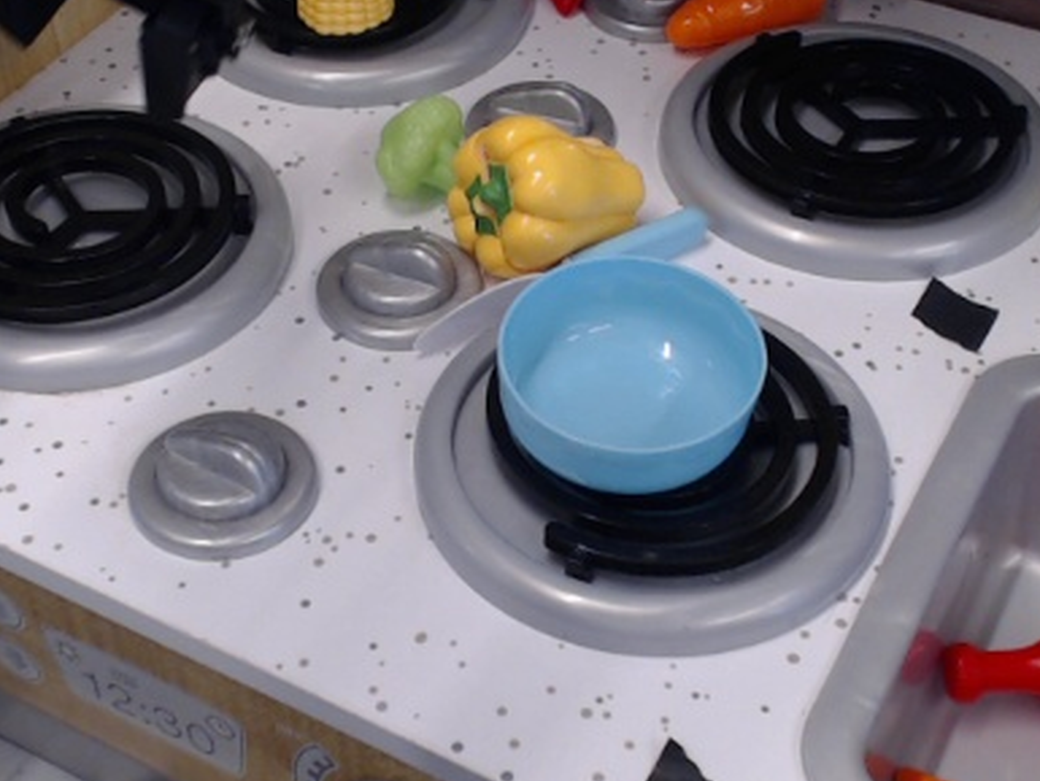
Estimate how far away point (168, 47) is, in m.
0.465
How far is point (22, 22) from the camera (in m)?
0.506
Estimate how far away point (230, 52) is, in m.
0.471
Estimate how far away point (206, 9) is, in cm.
46.5
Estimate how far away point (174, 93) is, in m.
0.486
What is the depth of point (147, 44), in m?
0.470
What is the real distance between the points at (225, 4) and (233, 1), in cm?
0.2
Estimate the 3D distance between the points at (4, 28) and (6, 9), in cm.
1.3
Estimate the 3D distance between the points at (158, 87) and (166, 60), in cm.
1.8
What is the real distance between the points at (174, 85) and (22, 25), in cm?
6.2
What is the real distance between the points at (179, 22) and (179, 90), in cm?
2.8
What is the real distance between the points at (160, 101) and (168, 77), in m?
0.017
